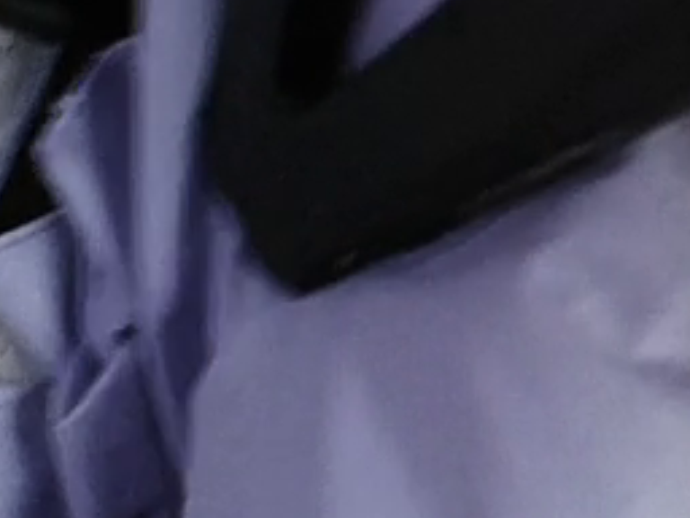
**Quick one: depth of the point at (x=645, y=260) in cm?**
5.9

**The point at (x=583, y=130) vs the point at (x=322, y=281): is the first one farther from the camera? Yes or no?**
no

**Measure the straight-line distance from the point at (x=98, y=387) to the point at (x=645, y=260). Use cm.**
6.9

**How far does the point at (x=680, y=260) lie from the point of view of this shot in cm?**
5.8

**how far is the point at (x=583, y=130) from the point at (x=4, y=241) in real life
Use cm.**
8.2

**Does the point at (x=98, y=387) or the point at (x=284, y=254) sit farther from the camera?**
point at (x=98, y=387)

